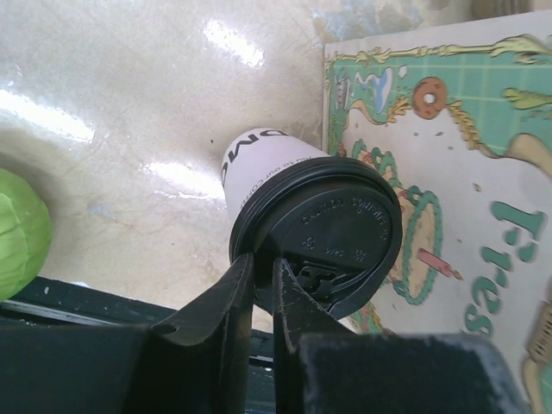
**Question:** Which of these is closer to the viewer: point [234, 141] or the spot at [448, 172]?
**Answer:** I'd say the spot at [448, 172].

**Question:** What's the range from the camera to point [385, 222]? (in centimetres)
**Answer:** Roughly 15.7 centimetres.

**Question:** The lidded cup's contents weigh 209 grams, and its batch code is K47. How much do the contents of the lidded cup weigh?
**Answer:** The contents weigh 209 grams.

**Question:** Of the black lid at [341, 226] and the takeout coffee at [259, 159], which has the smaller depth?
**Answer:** That's the black lid.

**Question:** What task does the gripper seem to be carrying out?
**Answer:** It seems to be reaching for or gripping a lidded cup.

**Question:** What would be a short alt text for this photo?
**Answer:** Black gripper at a lidded cup

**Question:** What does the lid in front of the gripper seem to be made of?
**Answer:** It seems to be made of plastic.

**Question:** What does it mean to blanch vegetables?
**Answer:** It means boiling them briefly and then cooling them quickly in ice water.

